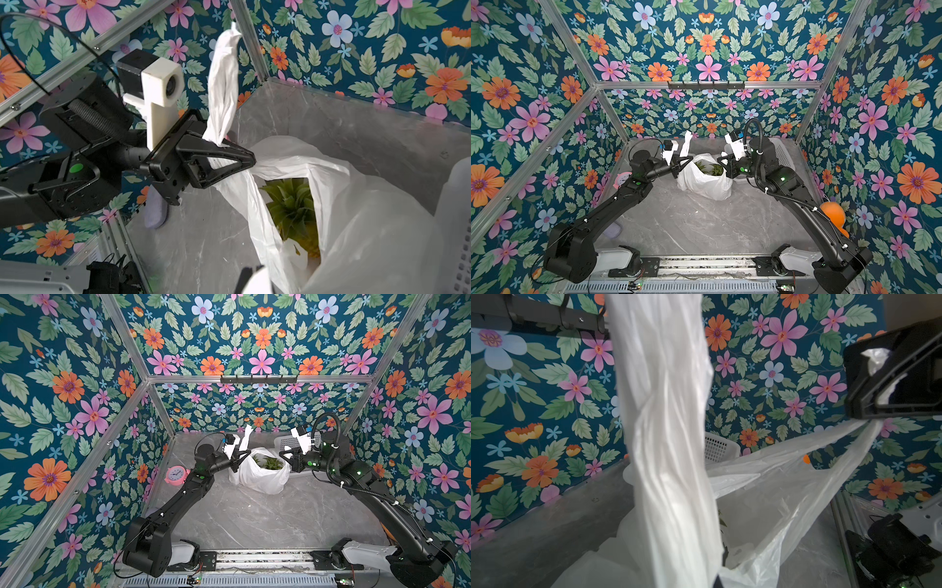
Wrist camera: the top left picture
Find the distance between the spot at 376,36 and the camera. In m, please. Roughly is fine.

0.48 m

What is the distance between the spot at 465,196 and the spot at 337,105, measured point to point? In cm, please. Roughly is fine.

38 cm

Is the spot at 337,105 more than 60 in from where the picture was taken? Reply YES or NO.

NO

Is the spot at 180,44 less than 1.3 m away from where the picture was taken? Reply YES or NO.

YES

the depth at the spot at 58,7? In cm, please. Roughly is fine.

52 cm

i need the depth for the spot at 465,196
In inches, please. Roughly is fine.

13 in

